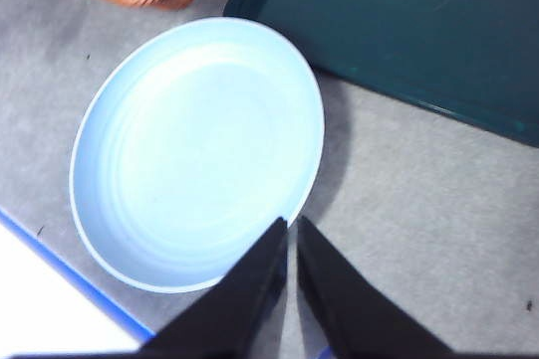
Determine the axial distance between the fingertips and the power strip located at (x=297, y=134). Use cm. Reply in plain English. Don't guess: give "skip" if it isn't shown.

skip

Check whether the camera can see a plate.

Yes.

